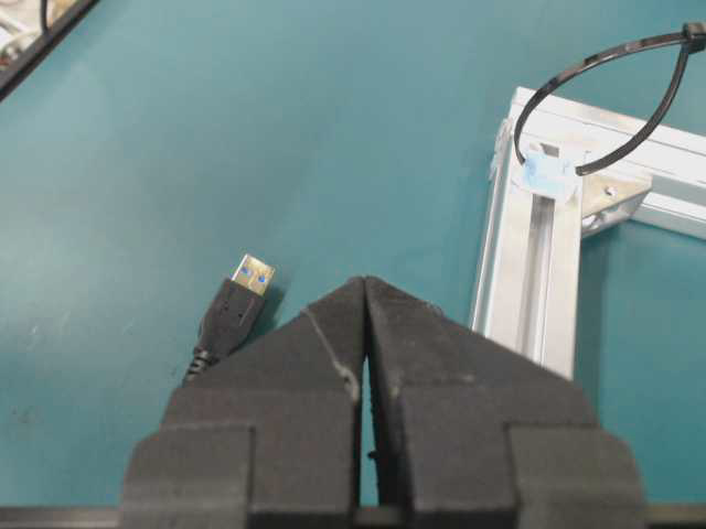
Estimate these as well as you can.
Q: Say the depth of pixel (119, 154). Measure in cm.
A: Around 27.9 centimeters
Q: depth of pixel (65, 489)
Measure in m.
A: Around 0.203 meters
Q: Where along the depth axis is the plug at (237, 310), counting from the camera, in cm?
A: Around 23.7 centimeters
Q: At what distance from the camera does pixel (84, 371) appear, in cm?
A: Around 22.5 centimeters
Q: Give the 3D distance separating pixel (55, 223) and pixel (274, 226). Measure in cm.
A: Around 7.8 centimeters
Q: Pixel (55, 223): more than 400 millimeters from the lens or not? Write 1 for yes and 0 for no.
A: 0
